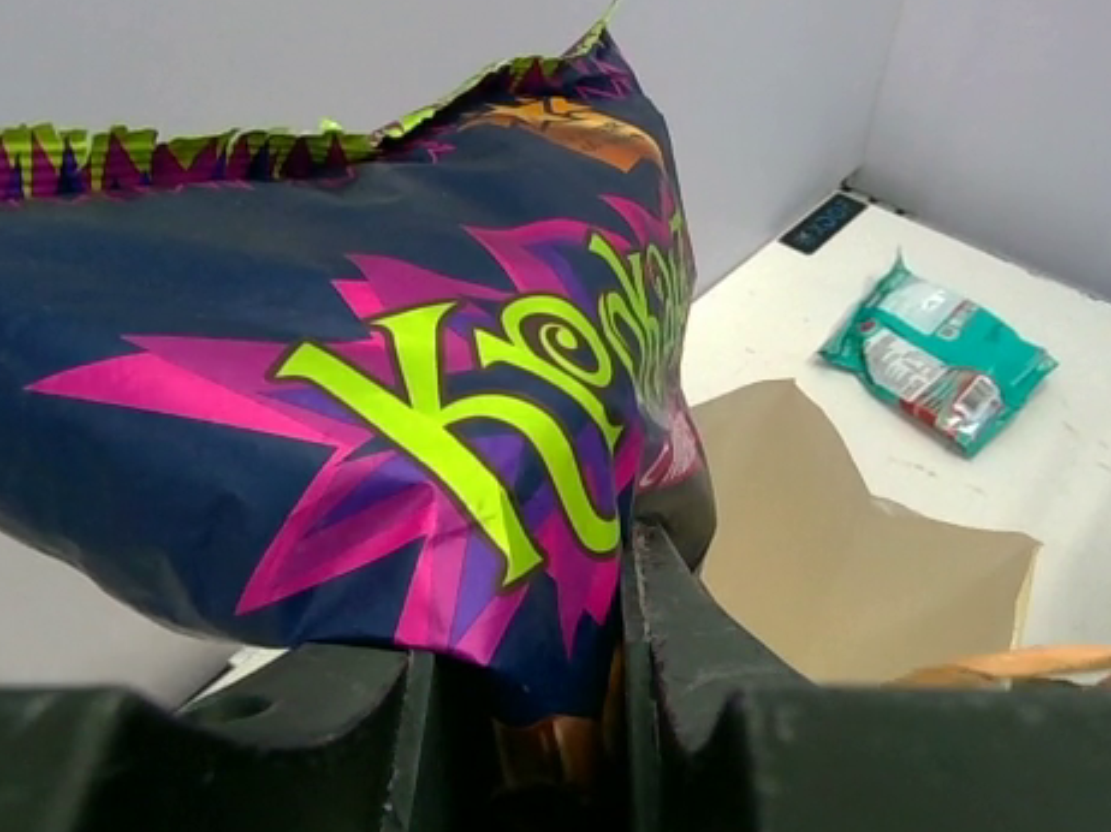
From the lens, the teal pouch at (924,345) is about 717 millimetres away.
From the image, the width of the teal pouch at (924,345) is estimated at 143 millimetres.
